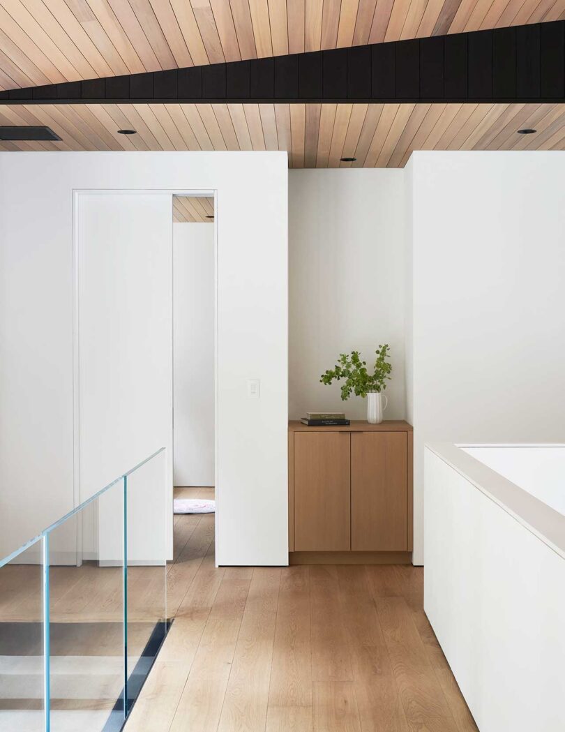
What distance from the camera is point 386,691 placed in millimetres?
2838

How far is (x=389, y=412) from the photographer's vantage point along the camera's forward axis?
500 cm

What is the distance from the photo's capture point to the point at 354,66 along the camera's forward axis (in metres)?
3.54

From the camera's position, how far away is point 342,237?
16.5 feet

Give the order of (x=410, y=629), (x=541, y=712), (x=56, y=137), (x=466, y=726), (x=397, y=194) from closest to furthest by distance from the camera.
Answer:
(x=541, y=712)
(x=466, y=726)
(x=410, y=629)
(x=56, y=137)
(x=397, y=194)

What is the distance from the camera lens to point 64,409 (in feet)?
14.6

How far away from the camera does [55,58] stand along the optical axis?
3.25 meters

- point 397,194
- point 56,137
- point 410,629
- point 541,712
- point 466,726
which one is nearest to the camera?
point 541,712

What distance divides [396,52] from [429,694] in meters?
2.95

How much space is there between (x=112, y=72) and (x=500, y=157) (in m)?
2.39

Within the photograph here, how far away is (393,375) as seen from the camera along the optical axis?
4980 mm

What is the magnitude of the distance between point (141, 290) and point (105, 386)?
642 millimetres

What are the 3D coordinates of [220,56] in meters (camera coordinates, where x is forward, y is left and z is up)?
(3.40, 0.30, 1.48)

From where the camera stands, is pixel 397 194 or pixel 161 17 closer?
pixel 161 17

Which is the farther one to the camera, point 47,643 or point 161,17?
point 161,17

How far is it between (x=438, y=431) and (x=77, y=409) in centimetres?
227

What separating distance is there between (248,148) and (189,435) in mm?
3082

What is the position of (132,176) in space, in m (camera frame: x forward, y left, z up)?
(4.42, 0.93, 1.18)

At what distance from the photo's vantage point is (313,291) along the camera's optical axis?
5027 mm

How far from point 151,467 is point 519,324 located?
2548mm

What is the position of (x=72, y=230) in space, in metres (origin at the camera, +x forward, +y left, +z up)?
(4.42, 1.30, 0.84)

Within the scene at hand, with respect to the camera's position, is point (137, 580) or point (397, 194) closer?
point (137, 580)

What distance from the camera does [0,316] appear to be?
4.44m
